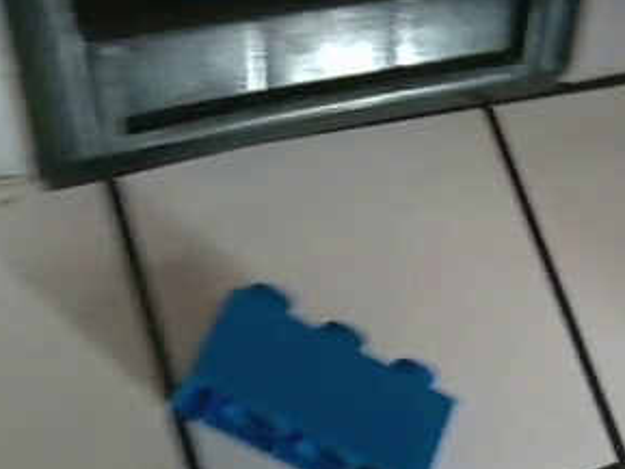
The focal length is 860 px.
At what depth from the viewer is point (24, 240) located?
181 millimetres

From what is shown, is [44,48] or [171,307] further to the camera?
[171,307]

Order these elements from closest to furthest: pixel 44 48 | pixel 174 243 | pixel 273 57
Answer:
pixel 44 48, pixel 273 57, pixel 174 243

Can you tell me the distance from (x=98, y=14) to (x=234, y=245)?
6.2cm

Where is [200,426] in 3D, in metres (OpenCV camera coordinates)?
(-0.023, 0.040, 0.176)

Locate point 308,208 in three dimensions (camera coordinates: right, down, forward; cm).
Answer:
(-0.1, -0.6, 20.2)

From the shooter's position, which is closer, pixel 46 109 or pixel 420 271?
pixel 46 109

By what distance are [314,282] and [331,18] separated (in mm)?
58

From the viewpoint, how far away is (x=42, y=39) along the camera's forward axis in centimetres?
14.4

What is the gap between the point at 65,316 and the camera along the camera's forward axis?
17.7cm

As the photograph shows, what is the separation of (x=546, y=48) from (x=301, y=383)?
9.5cm

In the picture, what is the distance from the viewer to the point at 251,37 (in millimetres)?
164

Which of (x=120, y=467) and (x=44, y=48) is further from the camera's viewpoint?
(x=120, y=467)

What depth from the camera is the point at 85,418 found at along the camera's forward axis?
0.171m

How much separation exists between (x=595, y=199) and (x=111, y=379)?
133 mm

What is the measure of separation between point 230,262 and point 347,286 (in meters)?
0.027

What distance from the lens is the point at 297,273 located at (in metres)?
0.195

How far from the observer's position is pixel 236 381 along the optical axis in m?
0.150

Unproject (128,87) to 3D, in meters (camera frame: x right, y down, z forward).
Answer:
(-0.032, -0.026, 0.156)

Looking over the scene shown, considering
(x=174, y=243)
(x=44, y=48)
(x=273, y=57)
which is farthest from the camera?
(x=174, y=243)

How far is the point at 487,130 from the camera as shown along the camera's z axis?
0.739 feet

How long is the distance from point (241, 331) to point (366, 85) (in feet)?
0.195

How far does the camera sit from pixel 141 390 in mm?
176
